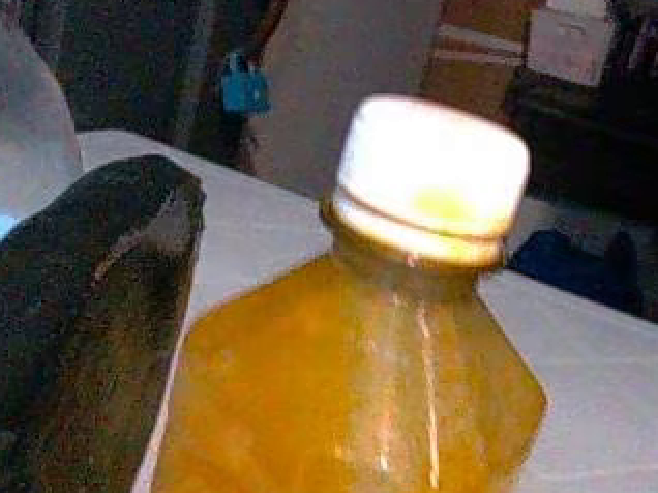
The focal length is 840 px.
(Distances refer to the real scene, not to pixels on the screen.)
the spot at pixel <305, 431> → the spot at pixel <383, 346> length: 0.016 meters
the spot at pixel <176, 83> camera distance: 0.883 meters
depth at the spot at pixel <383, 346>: 0.121 meters
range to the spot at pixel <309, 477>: 0.119 meters
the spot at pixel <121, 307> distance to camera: 0.077 meters
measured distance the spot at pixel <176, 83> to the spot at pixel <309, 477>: 0.804 meters
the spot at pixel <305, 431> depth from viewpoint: 0.120 meters
